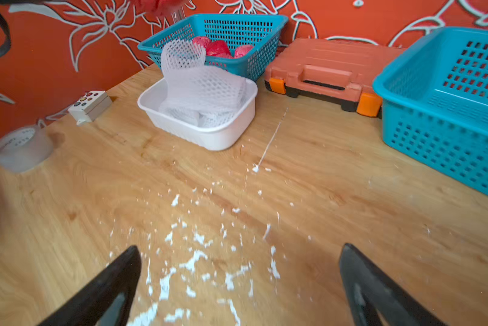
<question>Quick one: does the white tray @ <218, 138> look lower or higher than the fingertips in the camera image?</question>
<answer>Higher.</answer>
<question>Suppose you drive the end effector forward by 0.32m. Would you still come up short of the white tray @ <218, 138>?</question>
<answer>No.</answer>
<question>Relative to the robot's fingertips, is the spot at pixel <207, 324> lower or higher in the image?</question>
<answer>Lower.</answer>
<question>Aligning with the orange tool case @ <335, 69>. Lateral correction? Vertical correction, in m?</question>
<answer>0.191m right, then 0.020m up.</answer>
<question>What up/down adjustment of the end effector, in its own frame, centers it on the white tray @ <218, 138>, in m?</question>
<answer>0.069m down.</answer>
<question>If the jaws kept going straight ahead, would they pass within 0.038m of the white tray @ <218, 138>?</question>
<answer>No.</answer>
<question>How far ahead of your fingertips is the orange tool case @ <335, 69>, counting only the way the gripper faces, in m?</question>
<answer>Around 0.374m.</answer>
